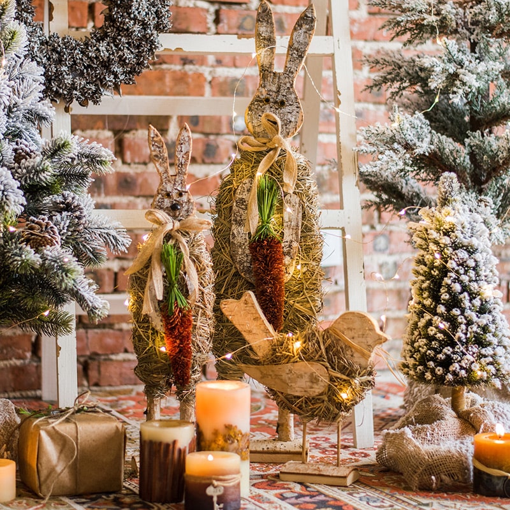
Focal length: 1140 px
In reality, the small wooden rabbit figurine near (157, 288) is 0.4 ft wide.
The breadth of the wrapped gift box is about 0.5 ft.
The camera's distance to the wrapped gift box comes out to 5.5 ft.
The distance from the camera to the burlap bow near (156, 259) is 5.7 ft.
